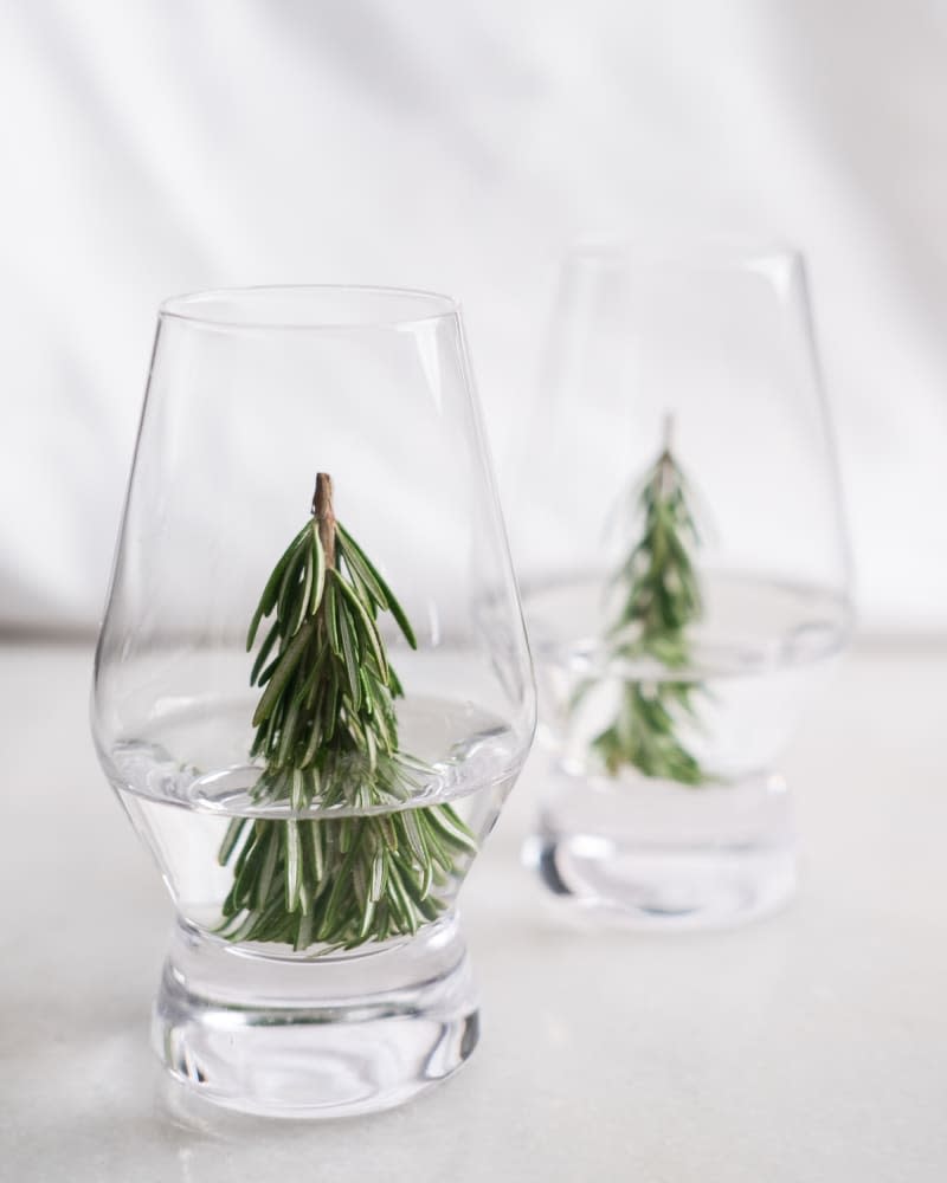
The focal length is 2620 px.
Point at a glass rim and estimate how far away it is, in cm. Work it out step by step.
Position in the image: (302, 293)
Opposite edges: (158, 308), (458, 305)
Span in pixels = √((458 − 158)² + (308 − 305)²) = 300 px
Real span ≈ 4.6 cm
Depth = focal length × real span ÷ span in pixels = 2620 × 4.6 ÷ 300 = 40.2 cm
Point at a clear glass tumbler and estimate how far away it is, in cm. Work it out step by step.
Position in the image: (311, 690)
Opposite edges: (311, 288), (317, 1110)
Span in pixels = √((317 − 311)² + (1110 − 288)²) = 822 px
Real span ≈ 12.4 cm
Depth = focal length × real span ÷ span in pixels = 2620 × 12.4 ÷ 822 = 39.5 cm
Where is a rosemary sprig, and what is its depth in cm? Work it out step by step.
Position in the image: (335, 761)
Opposite edges: (321, 473), (342, 945)
Span in pixels = √((342 − 321)² + (945 − 473)²) = 472 px
Real span ≈ 7.0 cm
Depth = focal length × real span ÷ span in pixels = 2620 × 7.0 ÷ 472 = 38.9 cm
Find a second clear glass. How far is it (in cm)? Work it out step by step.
Position in the image: (712, 562)
Opposite edges: (664, 926), (688, 250)
Span in pixels = √((688 − 664)² + (926 − 250)²) = 676 px
Real span ≈ 12.7 cm
Depth = focal length × real span ÷ span in pixels = 2620 × 12.7 ÷ 676 = 49.2 cm
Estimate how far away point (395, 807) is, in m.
0.388
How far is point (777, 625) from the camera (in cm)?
50.1
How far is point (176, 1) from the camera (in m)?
0.657
